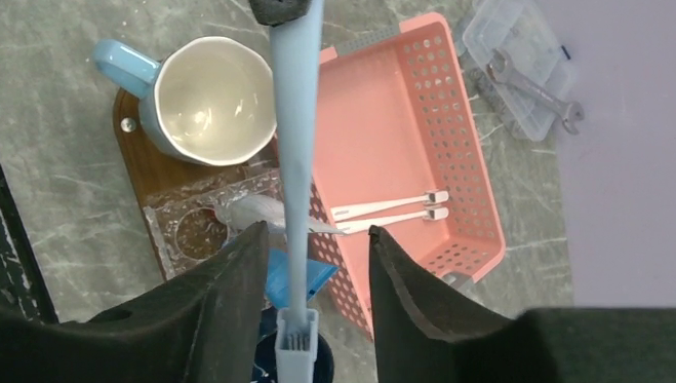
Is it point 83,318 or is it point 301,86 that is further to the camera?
point 83,318

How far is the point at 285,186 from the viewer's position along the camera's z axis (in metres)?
0.141

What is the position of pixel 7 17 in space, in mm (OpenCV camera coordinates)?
(-252, -132, 329)

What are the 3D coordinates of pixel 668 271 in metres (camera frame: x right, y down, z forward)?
(0.476, 0.115, 0.645)

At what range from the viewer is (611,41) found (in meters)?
0.608

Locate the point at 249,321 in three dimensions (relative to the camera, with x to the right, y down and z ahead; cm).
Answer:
(-2.2, 3.3, 11.3)

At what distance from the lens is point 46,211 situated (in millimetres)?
354

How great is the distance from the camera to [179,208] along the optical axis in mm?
307

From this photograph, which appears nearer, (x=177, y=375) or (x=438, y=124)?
(x=177, y=375)

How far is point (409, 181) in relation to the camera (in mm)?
555

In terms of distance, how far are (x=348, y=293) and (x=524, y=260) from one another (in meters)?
0.377

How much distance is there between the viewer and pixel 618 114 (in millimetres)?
634

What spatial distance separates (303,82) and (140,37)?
323mm

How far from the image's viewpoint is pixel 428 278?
97 mm

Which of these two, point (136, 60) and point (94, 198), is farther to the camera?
point (94, 198)

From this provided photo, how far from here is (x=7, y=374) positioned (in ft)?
0.117

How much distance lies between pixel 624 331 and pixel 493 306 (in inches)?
26.99

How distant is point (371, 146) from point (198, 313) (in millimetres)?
454

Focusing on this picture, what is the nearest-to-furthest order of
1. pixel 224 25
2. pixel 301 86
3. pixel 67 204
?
pixel 301 86, pixel 67 204, pixel 224 25

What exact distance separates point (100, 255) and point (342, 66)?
0.305 metres

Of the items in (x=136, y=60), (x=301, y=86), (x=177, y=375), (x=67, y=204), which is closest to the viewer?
(x=177, y=375)

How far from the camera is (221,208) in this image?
323 mm

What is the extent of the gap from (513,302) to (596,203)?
20.5 cm
